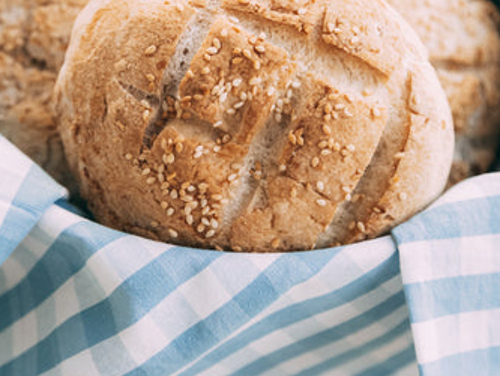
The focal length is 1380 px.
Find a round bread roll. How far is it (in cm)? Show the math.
Pixel: (251, 106)
Opposite edges: (56, 84), (452, 133)
Span in pixels = sqrt((452 - 56)^2 + (133 - 84)^2) = 399 px
Real span ≈ 10.3 cm
Distance from the camera = focal length * real span / span in pixels = 1380 * 10.3 / 399 = 35.6 cm
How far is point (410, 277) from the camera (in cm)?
35.6
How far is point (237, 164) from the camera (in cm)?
35.3
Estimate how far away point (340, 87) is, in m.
0.355
